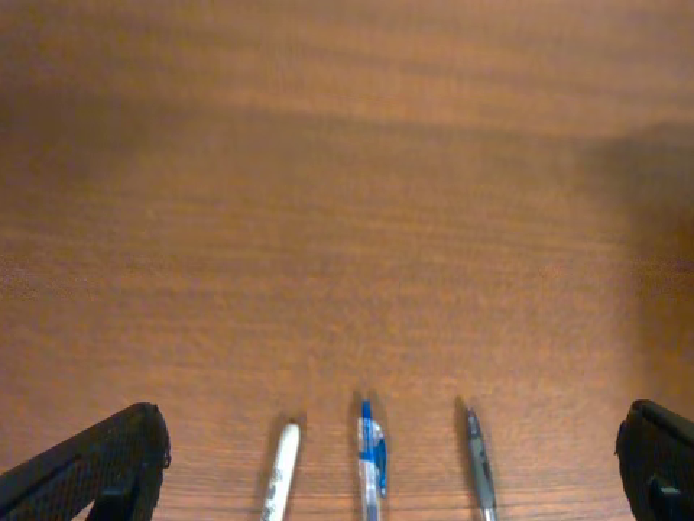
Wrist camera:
the blue pen located at (372, 442) relative offset (hand frame):
Left 16 millimetres, down 143 millimetres and forward 129 millimetres
distance from fingertips to the white marker located at (281, 475):
204 millimetres
